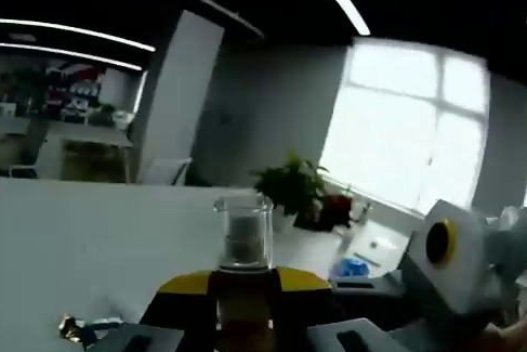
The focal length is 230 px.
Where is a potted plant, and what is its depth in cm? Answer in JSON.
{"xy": [294, 184], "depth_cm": 103.7}
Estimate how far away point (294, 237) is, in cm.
102.4
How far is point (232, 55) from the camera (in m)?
3.449
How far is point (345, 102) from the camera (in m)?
2.213
